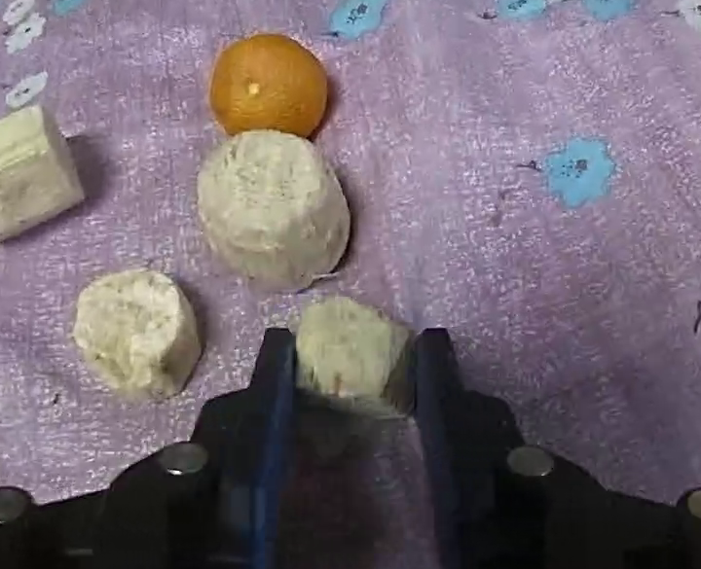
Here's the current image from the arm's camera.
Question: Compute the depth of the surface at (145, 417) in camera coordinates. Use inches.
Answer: It's 5 in away.

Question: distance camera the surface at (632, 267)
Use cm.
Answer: The camera is 13 cm from the surface at (632, 267).

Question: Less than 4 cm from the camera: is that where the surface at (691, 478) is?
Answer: Nope.

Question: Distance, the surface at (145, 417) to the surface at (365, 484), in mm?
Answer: About 50 mm apart.

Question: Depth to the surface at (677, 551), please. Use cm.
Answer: Looks like 7 cm.

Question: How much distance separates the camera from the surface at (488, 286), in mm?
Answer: Depth: 132 mm.

